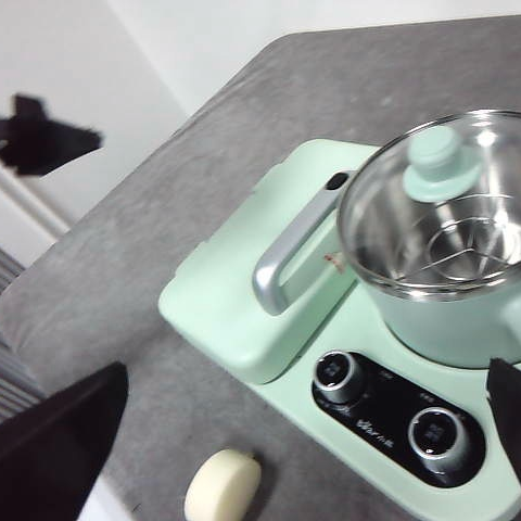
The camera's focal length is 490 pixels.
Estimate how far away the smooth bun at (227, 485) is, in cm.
39.1
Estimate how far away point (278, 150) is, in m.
0.738
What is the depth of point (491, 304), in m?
0.271
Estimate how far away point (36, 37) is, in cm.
126.9
